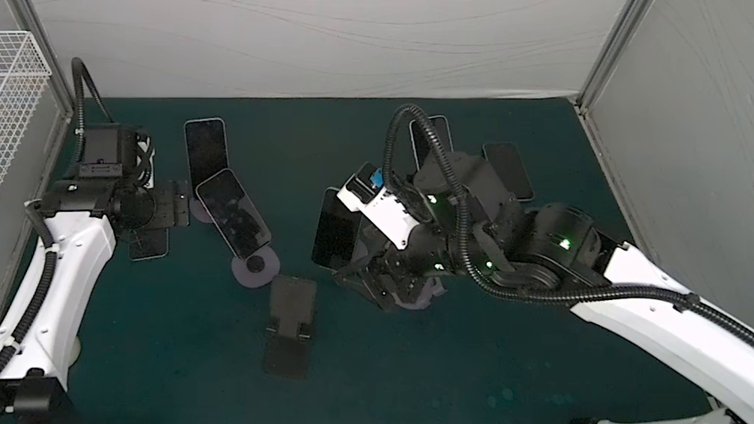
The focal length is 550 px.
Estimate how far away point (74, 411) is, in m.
0.441
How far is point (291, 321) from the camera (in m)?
0.831
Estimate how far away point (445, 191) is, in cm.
48.7
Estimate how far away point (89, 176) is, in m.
0.635
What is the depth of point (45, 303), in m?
0.470
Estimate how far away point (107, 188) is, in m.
0.580
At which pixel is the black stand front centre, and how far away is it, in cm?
(290, 359), 87.1 cm
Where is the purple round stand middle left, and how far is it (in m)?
(261, 268), 0.975 m
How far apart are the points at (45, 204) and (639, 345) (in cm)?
56.7
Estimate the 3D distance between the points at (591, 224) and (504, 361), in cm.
50.1
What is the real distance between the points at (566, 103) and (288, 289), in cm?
83.4
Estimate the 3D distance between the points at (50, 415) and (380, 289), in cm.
32.8
